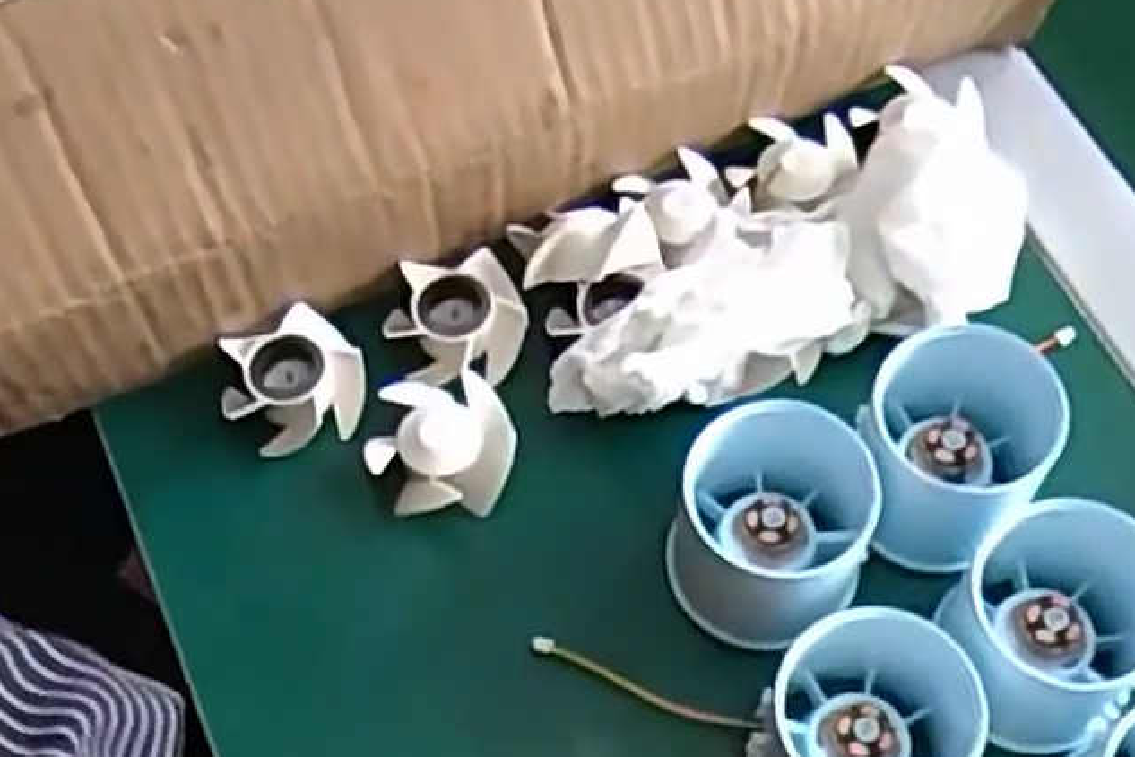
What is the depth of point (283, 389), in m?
0.43
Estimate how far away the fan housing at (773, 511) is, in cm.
39.4
